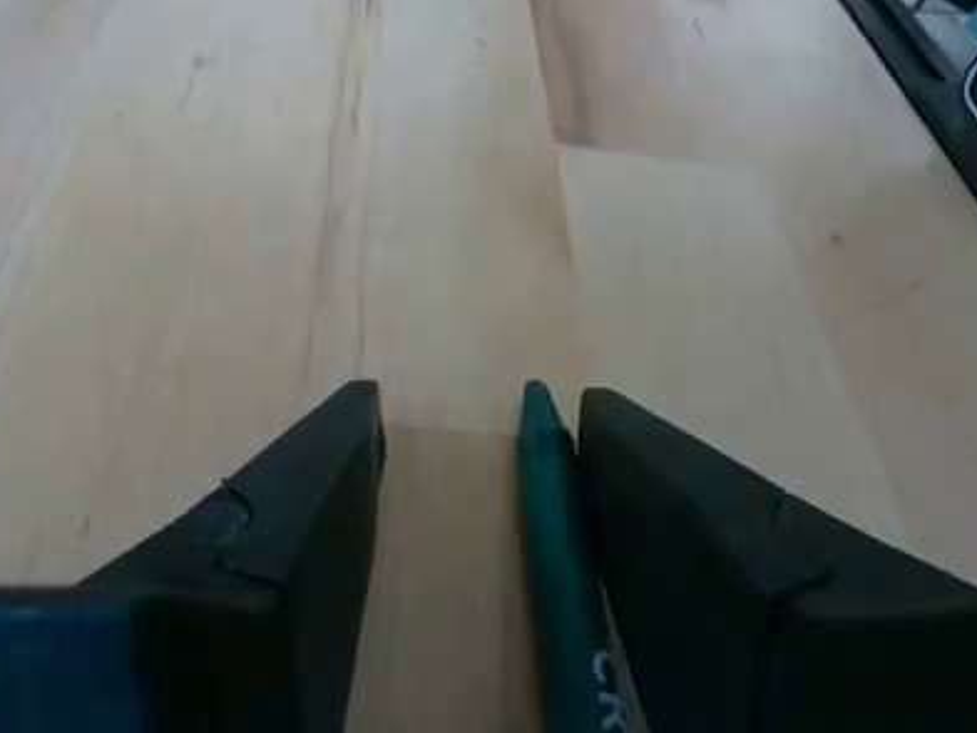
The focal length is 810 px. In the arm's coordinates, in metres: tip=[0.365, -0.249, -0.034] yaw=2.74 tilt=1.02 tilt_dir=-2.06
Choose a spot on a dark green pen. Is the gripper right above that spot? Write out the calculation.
Dark green pen: pixel (545, 547)
Going straight down, the gripper lands at: (476, 457)
Error right in the picture ≈ 0.006 m
Error up in the picture ≈ -0.016 m
Picture right, in the arm's axes = (cos(yaw), sin(yaw)) = (cos(2.74), sin(2.74)) = (-0.920, 0.391)
Picture up, in the arm's axes = (-sin(yaw), cos(yaw)) = (-0.391, -0.920)
Move = error right × picture right + error up × picture up = 0.006 × (-0.920, 0.391) + (-0.016) × (-0.391, -0.920) = (0.001, 0.017) m
New position = tip + move = (0.365, -0.249) + (0.001, 0.017) = (0.366, -0.232) m
Distance to move = √(0.001² + 0.017²) = 0.017 m
Lined up (within 0.02 m)? 0.017 < 0.02, so yes
